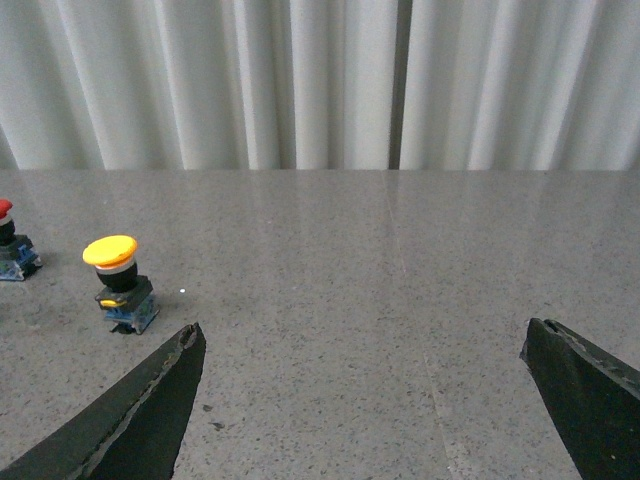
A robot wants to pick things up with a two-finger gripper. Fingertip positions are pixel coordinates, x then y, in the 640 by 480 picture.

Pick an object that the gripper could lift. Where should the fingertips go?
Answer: [[78, 291], [158, 268]]

